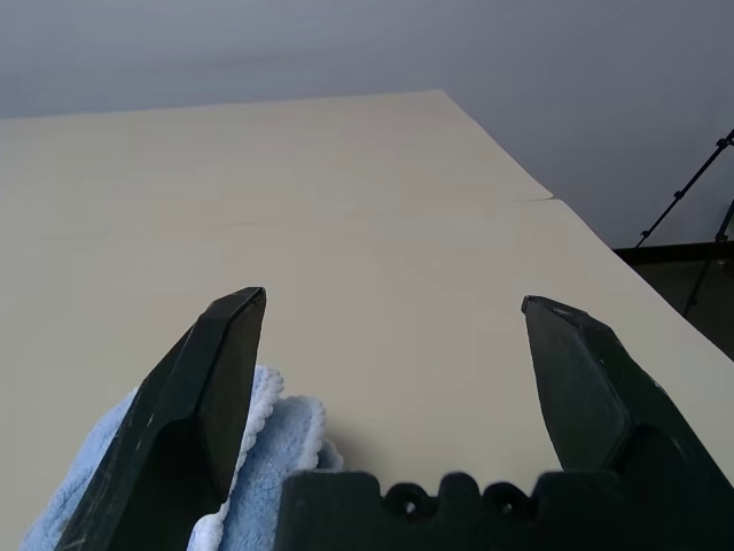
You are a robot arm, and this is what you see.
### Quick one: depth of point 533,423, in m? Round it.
0.23 m

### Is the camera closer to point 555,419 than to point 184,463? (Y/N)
N

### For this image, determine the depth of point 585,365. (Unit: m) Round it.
0.09 m

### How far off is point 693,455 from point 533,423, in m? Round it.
0.18 m

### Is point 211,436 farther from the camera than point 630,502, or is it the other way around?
point 211,436

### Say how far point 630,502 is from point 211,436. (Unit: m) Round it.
0.06 m

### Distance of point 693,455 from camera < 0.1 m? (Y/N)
Y

